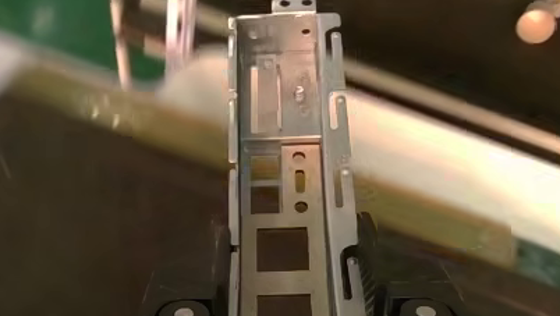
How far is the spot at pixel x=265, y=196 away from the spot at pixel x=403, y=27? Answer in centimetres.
Just about 125.4 centimetres.
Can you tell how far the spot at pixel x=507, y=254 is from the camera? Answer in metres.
It's 0.529 metres away.
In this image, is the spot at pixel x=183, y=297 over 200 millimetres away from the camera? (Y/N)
N
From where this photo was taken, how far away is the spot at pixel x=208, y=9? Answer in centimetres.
Approximately 130.4 centimetres.
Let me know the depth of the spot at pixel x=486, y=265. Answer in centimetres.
About 51.0 centimetres.
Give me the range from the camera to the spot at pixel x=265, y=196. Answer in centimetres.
Depth: 17.7 centimetres.
